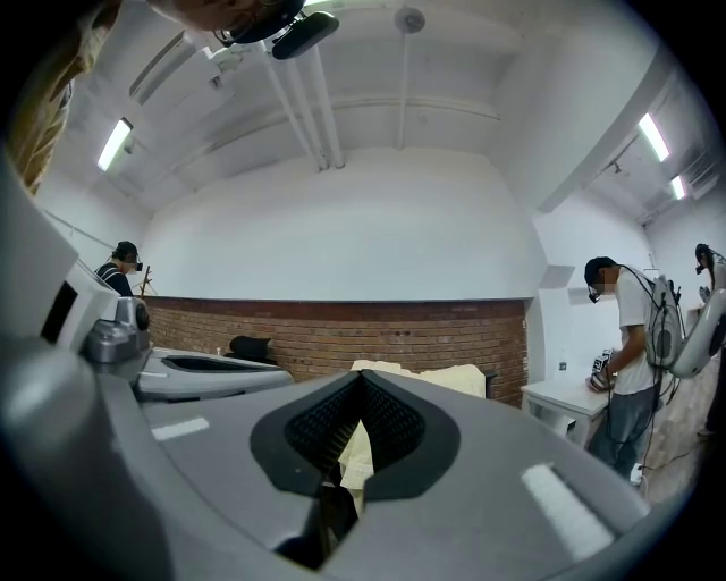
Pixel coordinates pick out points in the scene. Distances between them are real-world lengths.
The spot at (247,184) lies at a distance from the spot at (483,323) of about 2.83 metres.
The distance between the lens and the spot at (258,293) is 1.29 metres.
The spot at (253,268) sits 1.35 metres from the camera.
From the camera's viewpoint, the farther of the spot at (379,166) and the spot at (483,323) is the spot at (379,166).
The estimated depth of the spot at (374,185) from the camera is 1.43 metres.
